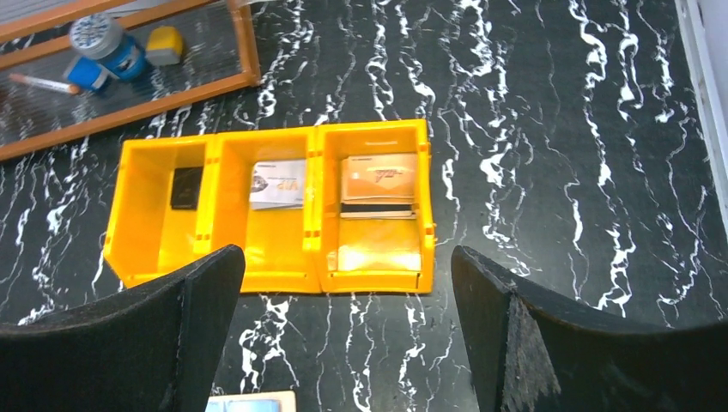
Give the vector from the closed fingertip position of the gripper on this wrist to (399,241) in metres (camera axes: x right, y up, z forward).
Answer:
(0.049, -0.020, 0.290)

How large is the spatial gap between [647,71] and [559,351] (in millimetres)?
530

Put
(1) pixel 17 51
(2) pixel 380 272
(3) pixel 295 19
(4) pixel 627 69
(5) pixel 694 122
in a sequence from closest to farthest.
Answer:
(2) pixel 380 272 → (5) pixel 694 122 → (4) pixel 627 69 → (3) pixel 295 19 → (1) pixel 17 51

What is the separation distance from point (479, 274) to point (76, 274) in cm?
57.9

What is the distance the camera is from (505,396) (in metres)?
0.096

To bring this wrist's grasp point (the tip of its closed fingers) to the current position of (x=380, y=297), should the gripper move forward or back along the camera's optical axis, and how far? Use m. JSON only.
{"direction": "forward", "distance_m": 0.282}

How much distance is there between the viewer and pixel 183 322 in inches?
3.90

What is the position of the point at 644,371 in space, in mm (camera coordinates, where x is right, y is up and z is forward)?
(39, -23, 52)

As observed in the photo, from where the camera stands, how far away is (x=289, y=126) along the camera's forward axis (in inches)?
20.02

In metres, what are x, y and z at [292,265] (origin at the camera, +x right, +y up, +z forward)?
(-0.088, -0.068, 0.452)

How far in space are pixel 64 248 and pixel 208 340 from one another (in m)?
0.544

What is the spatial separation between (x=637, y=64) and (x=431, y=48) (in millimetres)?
255

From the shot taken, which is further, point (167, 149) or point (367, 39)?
point (367, 39)

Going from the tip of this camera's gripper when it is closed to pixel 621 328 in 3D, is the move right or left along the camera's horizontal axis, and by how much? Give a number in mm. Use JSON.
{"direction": "right", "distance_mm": 52}

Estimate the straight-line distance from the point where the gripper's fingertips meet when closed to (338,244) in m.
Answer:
0.301

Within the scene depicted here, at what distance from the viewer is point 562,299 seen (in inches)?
3.50

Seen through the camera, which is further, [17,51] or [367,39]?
[17,51]

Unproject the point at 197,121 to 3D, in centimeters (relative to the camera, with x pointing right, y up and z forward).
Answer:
(-24.2, 12.7, 53.4)

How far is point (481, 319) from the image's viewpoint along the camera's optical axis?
11.4cm

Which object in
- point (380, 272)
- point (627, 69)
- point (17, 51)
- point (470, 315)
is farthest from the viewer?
point (17, 51)

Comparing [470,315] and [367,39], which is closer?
[470,315]

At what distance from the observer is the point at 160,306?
88 millimetres

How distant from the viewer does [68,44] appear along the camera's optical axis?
1.917 feet

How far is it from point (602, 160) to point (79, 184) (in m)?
0.703

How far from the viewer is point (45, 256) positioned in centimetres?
51.5

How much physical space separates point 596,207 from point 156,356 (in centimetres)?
45.8

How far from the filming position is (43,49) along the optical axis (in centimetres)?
59.2
